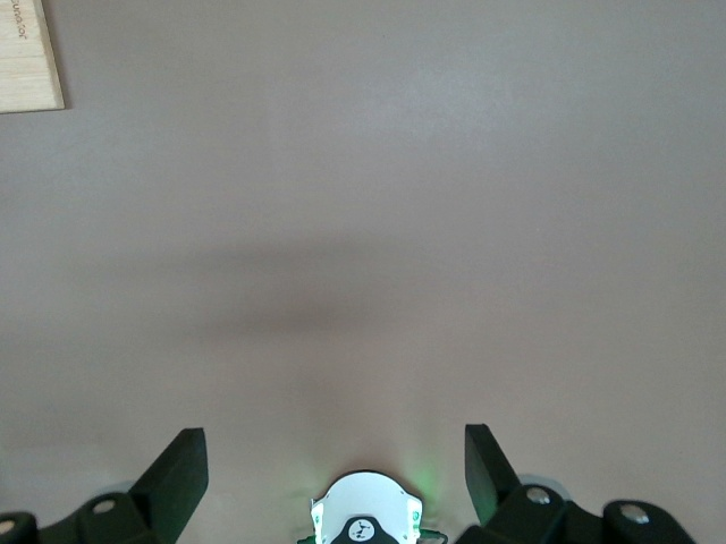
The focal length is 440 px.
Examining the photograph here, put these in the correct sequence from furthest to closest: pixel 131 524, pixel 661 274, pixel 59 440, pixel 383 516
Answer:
pixel 59 440 > pixel 383 516 > pixel 661 274 > pixel 131 524

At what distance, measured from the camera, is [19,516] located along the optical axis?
10.0 cm

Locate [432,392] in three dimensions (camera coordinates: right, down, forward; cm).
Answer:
(10.5, 18.8, 69.1)

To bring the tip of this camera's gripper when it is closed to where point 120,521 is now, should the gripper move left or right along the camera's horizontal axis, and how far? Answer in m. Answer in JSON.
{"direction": "left", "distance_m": 0.044}

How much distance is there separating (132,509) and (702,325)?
0.782 m

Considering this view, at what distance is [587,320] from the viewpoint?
25.71 inches

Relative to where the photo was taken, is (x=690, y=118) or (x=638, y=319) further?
(x=638, y=319)

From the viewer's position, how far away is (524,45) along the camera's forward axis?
559 mm

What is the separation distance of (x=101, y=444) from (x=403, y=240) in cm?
61.1

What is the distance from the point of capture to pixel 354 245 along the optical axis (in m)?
0.633

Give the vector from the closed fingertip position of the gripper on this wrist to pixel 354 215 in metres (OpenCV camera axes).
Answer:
(-0.005, -0.142, 0.459)

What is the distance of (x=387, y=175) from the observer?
1.991 feet

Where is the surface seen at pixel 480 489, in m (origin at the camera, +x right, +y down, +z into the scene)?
(0.034, 0.064, 0.130)

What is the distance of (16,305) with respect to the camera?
67.2 centimetres

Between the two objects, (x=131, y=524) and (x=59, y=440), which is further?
(x=59, y=440)

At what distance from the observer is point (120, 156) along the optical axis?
2.002ft

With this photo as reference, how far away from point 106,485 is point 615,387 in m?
0.865

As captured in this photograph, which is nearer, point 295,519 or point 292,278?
point 292,278

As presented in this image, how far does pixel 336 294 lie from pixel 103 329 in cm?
37.0

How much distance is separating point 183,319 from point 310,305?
0.198m

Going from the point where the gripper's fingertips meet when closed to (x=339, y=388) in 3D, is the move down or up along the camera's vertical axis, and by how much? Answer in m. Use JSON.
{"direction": "down", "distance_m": 0.121}

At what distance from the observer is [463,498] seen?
29.17 inches

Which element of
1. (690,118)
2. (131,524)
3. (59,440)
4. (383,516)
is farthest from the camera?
(59,440)

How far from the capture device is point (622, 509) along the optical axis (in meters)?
0.098

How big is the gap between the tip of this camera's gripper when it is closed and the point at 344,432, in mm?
586

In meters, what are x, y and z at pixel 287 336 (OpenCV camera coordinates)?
(-0.120, 0.095, 0.673)

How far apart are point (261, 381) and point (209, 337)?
107 millimetres
